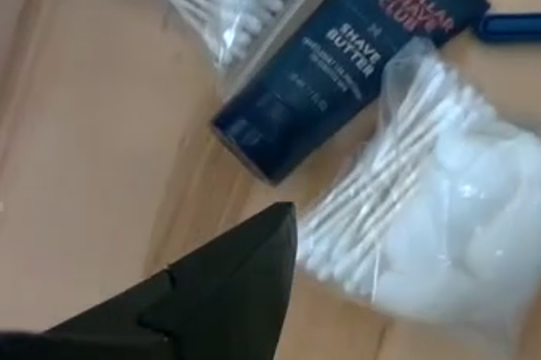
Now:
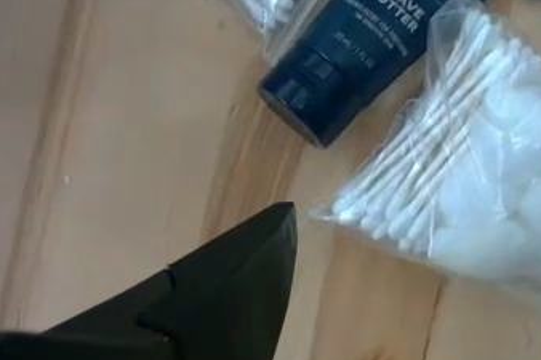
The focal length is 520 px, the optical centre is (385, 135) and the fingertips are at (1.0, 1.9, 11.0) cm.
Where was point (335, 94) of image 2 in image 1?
[287, 133]
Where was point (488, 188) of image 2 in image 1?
[434, 234]
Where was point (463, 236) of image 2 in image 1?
[408, 280]
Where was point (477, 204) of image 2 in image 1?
[423, 249]
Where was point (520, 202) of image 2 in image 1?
[465, 250]
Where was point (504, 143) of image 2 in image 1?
[451, 190]
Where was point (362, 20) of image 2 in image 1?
[318, 61]
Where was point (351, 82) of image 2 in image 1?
[303, 123]
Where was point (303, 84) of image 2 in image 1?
[254, 122]
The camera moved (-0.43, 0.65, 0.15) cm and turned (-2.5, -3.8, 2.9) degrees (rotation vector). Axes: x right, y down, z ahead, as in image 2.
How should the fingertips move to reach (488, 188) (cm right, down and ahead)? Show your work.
Same point in image 1: (434, 234)
Lens distortion: small
Without the rotation = (434, 234) rotated by (2.5, 3.8, -2.9) degrees = (473, 208)
Disparity in y = 208 − 188 = 20 px
Pixels from centre = 208 − 135 = 73 px
Depth = (focal length × move down − pixels from centre × move ahead) ÷ disparity = (520 × 0.65 − 73 × 0.15) ÷ 20 = (338 − 10.95) ÷ 20 = 327.05 ÷ 20 = 16.4 cm
Right of the camera = (x − centre x) × depth ÷ focal length = (488 − 385) × 16.4 ÷ 520 = 3.2 cm
Down from the camera = (y − centre y) × depth ÷ focal length = (188 − 135) × 16.4 ÷ 520 = 1.7 cm
From the fingertips = (right, down, depth) − fingertips = (3.2, 1.7, 16.4) − (1.0, 1.9, 11.0) = (2.2, -0.2, 5.4) cm
Is that point where the fingertips would close? no
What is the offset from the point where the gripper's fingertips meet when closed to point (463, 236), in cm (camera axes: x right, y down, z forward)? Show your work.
Same point in image 1: (408, 280)
Lens distortion: small, but there's too little parallax to triangulate reliably
Depth ≈ 16.1 cm
Right of the camera = (x − centre x) × depth ÷ focal length = (463 − 385) × 16.1 ÷ 520 = 2.4 cm
Down from the camera = (y − centre y) × depth ÷ focal length = (236 − 135) × 16.1 ÷ 520 = 3.1 cm
From the fingertips = (right, down, depth) − fingertips = (2.4, 3.1, 16.1) − (1.0, 1.9, 11.0) = (1.4, 1.2, 5.1) cm
Is that point where the fingertips would close? no
